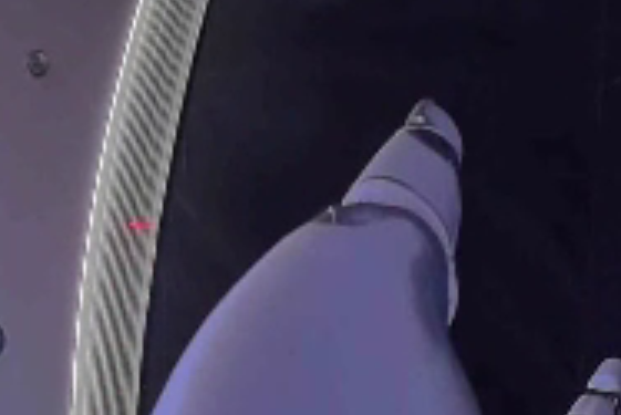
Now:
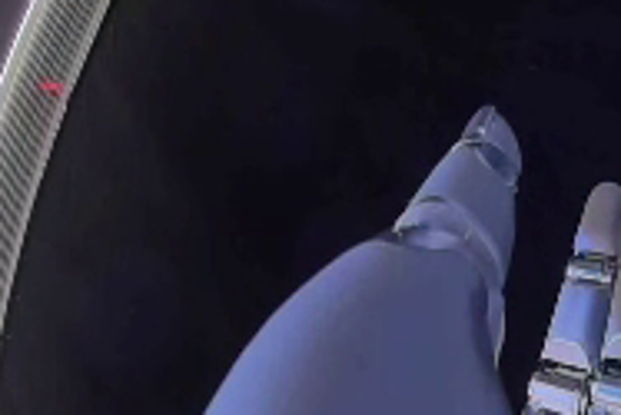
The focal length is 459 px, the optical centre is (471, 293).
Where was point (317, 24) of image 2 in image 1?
[379, 101]
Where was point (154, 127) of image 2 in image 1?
[240, 245]
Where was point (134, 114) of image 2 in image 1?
[219, 236]
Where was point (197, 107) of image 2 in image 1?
[278, 216]
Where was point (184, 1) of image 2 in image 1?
[243, 112]
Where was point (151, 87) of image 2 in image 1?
[229, 206]
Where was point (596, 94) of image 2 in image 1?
out of view
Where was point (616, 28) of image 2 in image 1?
out of view
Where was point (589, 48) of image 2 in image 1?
out of view
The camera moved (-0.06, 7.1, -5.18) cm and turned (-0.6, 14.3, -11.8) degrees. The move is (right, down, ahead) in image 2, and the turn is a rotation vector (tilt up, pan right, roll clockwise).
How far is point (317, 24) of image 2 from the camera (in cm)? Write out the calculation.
Same point in image 1: (379, 101)
Lens distortion: too large to triangulate
Depth ≈ 74.2 cm
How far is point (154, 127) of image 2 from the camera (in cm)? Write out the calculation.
Same point in image 1: (240, 245)
Lens distortion: too large to triangulate
Depth ≈ 81.7 cm
